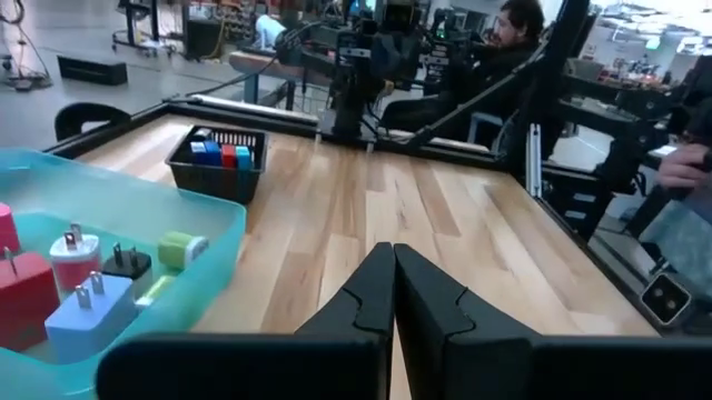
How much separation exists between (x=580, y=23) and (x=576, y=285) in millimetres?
468

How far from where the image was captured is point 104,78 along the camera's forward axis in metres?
2.902

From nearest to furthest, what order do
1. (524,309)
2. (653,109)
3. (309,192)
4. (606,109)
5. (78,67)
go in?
1. (524,309)
2. (309,192)
3. (653,109)
4. (606,109)
5. (78,67)

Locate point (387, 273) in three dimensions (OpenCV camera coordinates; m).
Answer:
(0.007, 0.016, 0.083)

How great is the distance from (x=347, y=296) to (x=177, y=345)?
0.041 meters

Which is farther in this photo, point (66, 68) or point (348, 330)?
point (66, 68)

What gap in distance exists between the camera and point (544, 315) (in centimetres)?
32.8

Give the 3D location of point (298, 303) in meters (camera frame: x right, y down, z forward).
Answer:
(-0.049, 0.081, 0.293)

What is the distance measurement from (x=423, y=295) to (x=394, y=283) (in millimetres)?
10

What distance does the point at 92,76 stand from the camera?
288.5 centimetres

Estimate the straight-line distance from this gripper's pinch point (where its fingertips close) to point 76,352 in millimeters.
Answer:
215

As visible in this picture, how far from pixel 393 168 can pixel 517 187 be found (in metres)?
0.216

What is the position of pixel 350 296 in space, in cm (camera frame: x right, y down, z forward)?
(-0.1, 1.8, 7.2)

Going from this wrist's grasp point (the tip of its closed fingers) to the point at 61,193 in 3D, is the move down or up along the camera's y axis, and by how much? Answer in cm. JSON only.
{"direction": "up", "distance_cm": 2.9}

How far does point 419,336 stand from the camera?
74 millimetres

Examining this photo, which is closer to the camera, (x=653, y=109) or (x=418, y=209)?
(x=418, y=209)

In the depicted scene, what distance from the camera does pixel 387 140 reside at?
2.128ft

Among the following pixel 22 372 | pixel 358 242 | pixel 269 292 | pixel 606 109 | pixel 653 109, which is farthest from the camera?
pixel 606 109

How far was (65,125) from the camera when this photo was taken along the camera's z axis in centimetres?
48.4

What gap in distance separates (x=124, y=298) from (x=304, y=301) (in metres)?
0.127

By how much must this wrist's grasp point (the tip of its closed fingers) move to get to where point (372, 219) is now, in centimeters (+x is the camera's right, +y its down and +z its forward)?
(0.6, -0.1, 31.6)

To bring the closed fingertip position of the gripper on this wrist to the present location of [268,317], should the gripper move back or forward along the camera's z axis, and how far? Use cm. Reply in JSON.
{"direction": "forward", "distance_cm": 16.7}

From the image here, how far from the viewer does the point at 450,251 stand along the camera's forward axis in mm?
395

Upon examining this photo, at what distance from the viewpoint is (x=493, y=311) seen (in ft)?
0.217

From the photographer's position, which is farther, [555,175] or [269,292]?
[555,175]

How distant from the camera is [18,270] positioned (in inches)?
9.34
